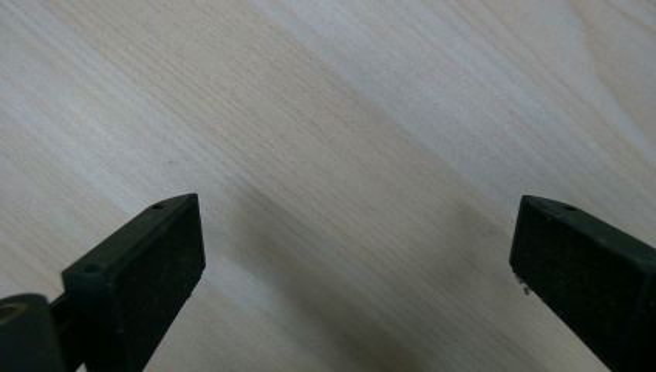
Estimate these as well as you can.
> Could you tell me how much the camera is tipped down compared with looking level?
87 deg
